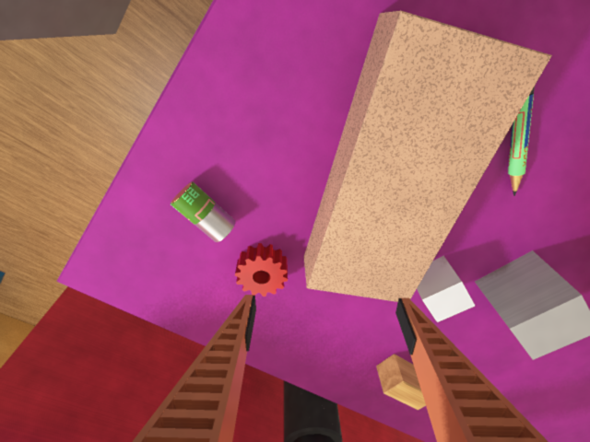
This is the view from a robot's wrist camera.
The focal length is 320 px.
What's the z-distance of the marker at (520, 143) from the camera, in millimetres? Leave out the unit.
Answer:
251
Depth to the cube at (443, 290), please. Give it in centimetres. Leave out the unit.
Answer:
29.5
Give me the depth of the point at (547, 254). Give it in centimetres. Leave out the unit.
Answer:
32.7
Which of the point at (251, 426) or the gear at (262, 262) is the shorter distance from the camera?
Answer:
gear at (262, 262)
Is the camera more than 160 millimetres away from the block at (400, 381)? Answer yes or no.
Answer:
yes
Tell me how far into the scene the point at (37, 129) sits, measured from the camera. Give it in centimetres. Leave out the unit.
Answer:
109.1
